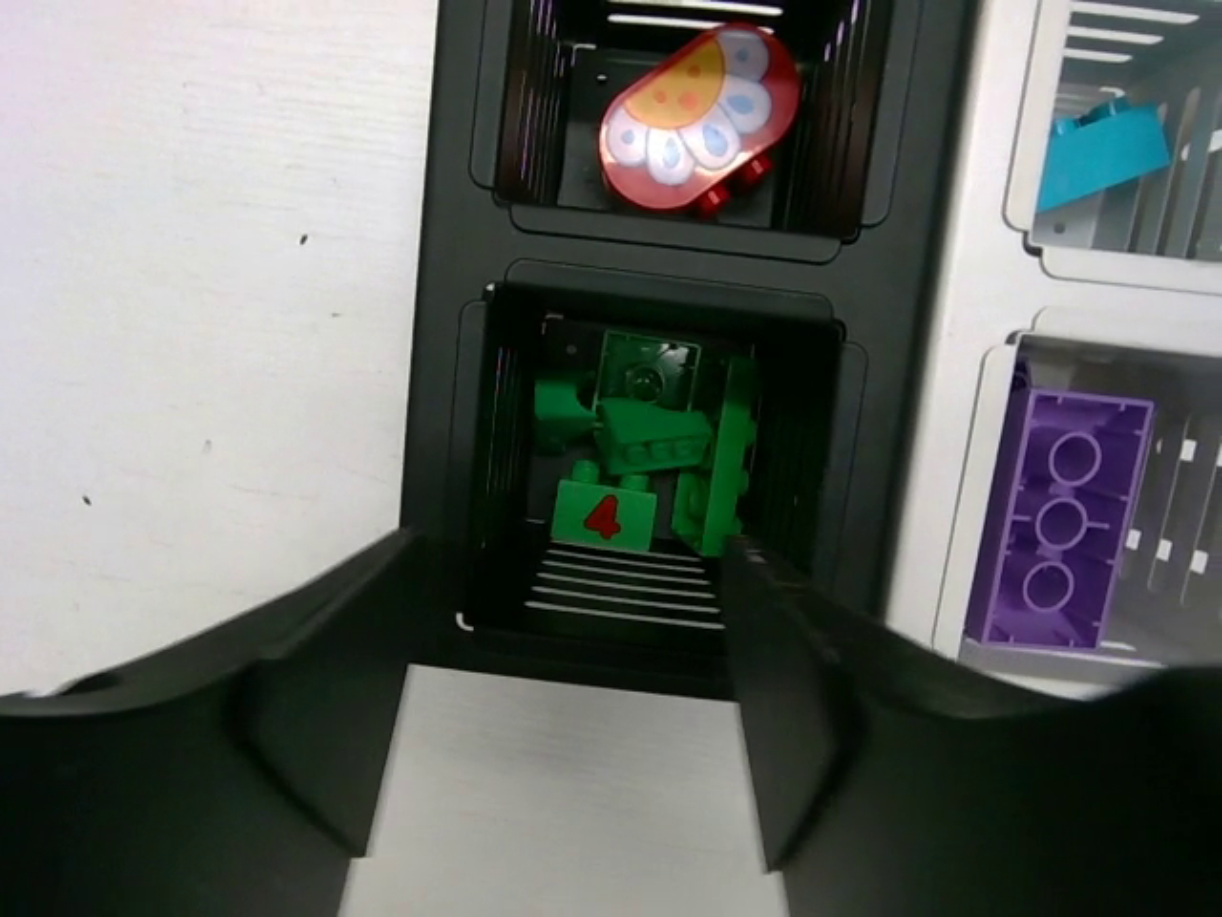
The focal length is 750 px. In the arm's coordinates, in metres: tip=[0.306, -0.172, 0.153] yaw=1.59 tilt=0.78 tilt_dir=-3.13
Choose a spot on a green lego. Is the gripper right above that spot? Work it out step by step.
Green lego: pixel (596, 514)
Spot straight below the gripper: (582, 488)
Offset right in the image ≈ 0.004 m
Offset up in the image ≈ -0.008 m
Image right, in the arm's axes = (cos(yaw), sin(yaw)) = (cos(1.59), sin(1.59)) = (-0.019, 1.000)
Image up, in the arm's axes = (-sin(yaw), cos(yaw)) = (-1.000, -0.019)
Move = offset right × image right + offset up × image up = 0.004 × (-0.019, 1.000) + (-0.008) × (-1.000, -0.019) = (0.008, 0.004) m
Goal = tip + move = (0.306, -0.172) + (0.008, 0.004) = (0.314, -0.168) m
Distance to move = √(0.008² + 0.004²) = 0.009 m
Lined up (within 0.02 m)? 0.009 < 0.02, so yes
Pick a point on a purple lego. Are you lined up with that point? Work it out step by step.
Purple lego: pixel (1072, 457)
Spot straight below the gripper: (582, 488)
Offset right in the image ≈ 0.119 m
Offset up in the image ≈ 0.015 m
Image right, in the arm's axes = (cos(yaw), sin(yaw)) = (cos(1.59), sin(1.59)) = (-0.019, 1.000)
Image up, in the arm's axes = (-sin(yaw), cos(yaw)) = (-1.000, -0.019)
Move = offset right × image right + offset up × image up = 0.119 × (-0.019, 1.000) + 0.015 × (-1.000, -0.019) = (-0.017, 0.119) m
Goal = tip + move = (0.306, -0.172) + (-0.017, 0.119) = (0.289, -0.053) m
Distance to move = √((-0.017)² + 0.119²) = 0.120 m
Lined up (within 0.02 m)? 0.120 ≥ 0.02, so no
